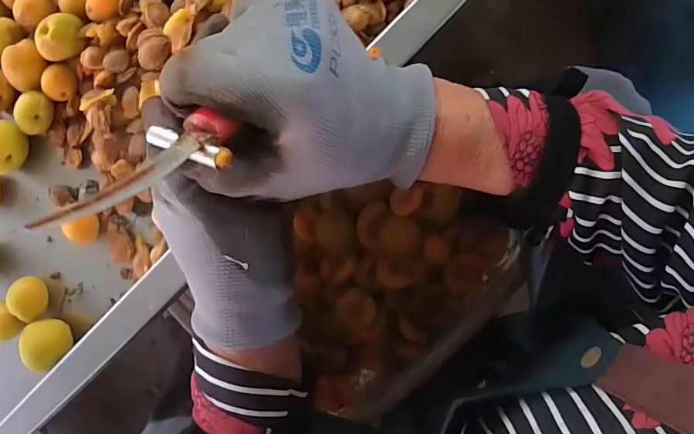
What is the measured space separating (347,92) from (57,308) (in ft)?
1.13

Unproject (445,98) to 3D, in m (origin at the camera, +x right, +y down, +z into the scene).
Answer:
(0.053, -0.060, 0.240)

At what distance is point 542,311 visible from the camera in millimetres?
401

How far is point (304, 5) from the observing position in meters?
0.19

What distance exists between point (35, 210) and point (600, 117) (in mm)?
455

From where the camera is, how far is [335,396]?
551 mm

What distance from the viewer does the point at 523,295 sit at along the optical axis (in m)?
0.50

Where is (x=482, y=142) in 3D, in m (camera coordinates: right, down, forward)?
(0.071, -0.037, 0.236)

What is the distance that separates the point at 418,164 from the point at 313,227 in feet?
0.98

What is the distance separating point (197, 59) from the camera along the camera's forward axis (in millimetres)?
170

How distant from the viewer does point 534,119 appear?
23.4 cm

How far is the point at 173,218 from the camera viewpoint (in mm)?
217

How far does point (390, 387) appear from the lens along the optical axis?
0.53 meters

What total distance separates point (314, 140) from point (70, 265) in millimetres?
299

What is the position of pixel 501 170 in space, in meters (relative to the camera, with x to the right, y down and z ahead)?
(0.083, -0.023, 0.243)

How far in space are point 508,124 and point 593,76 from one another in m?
0.13

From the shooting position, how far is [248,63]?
0.576ft
